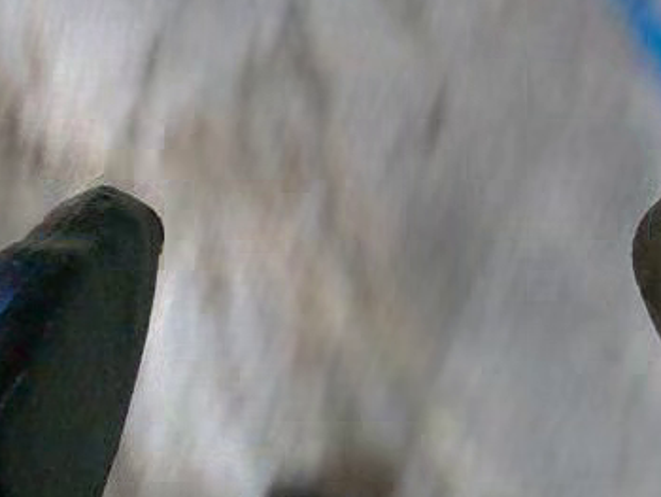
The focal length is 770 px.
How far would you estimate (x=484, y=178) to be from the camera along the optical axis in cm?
69.1

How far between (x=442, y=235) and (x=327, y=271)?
10.7 centimetres

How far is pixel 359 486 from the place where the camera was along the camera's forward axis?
0.66m

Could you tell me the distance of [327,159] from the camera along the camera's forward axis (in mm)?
702

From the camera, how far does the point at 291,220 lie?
69.4 cm

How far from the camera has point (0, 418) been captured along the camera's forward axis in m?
0.06

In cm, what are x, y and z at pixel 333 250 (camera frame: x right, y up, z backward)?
(0.3, -0.1, -68.8)

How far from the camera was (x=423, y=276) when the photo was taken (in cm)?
68.0

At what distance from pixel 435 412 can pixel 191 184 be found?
0.970ft

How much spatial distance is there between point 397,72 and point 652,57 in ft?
0.80

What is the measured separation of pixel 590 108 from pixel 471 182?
5.23 inches

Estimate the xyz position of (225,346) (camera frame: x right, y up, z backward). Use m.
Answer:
(-0.091, -0.084, -0.679)

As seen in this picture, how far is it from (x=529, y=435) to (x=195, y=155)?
384mm

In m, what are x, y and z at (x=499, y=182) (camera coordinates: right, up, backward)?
(0.152, 0.060, -0.690)

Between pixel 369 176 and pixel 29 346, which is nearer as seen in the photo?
pixel 29 346

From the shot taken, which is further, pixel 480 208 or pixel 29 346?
pixel 480 208

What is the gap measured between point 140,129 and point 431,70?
0.28 m

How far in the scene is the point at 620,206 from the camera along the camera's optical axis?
26.84 inches

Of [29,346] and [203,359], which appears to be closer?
[29,346]

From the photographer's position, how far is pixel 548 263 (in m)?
0.68

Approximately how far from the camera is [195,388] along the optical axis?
67.4 centimetres
